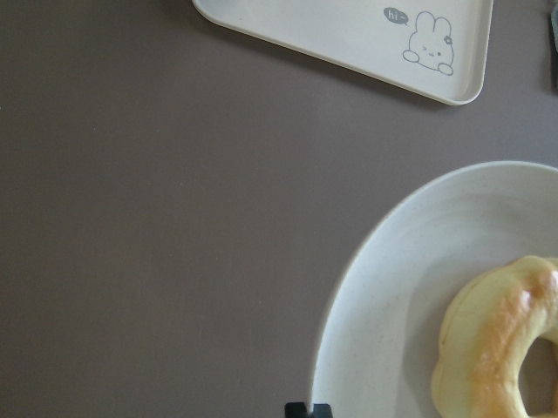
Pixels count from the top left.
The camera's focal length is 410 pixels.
depth of point column 358, row 209 (centimetres) ... 37.6
depth at point column 334, row 262 (centimetres) ... 36.3
point column 339, row 98 farther than point column 532, row 381 by (centimetres) ... 18.2
range to point column 246, row 260 (centimetres) ... 34.3
point column 324, row 130 camera distance (centimetres) ... 37.8
point column 32, row 66 range from camera (centimetres) ... 32.0
